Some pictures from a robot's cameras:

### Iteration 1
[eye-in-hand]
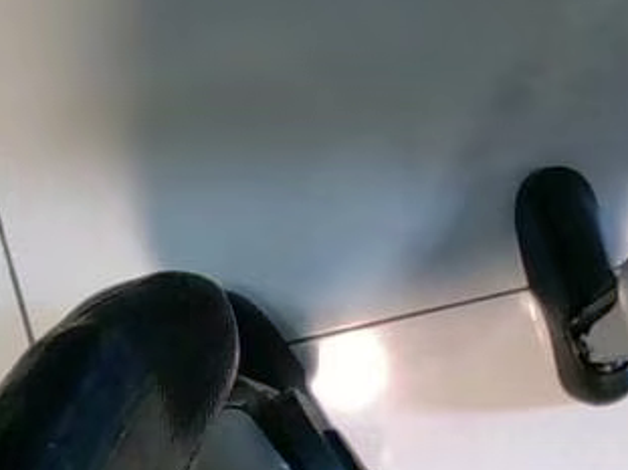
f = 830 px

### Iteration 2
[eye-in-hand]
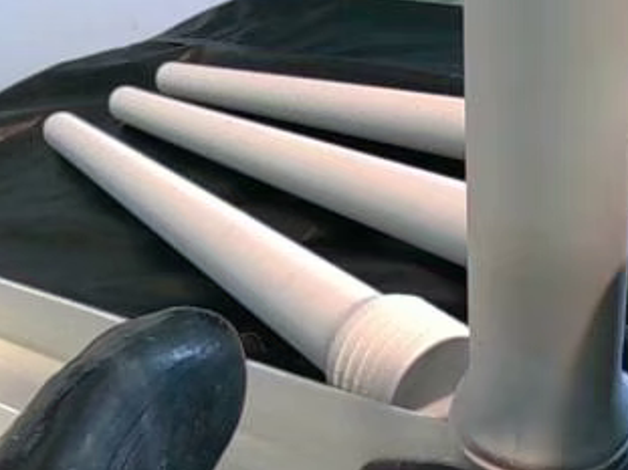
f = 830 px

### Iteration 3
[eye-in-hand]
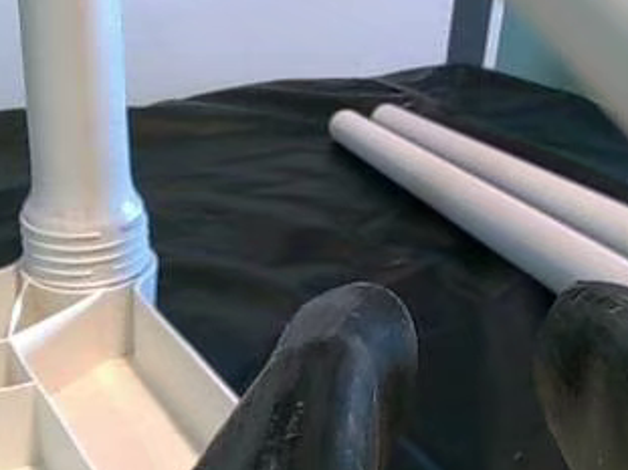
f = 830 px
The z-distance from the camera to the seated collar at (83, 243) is 34.9 cm.
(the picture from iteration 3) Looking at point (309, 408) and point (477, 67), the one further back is point (477, 67).
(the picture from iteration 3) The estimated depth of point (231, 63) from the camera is 78.8 cm.
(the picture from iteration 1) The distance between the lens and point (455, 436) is 64.7 cm.
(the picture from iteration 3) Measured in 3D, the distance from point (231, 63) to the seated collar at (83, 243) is 46.9 cm.
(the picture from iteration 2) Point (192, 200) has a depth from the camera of 42.4 cm.
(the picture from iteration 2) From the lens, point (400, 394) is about 26.7 cm away.
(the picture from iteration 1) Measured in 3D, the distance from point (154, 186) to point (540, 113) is 29.1 cm.
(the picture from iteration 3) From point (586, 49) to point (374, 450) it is 15.4 cm.
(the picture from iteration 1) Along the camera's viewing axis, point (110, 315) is 8.2 cm out.
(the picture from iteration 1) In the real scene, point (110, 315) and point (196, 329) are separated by 1.2 cm, point to point.
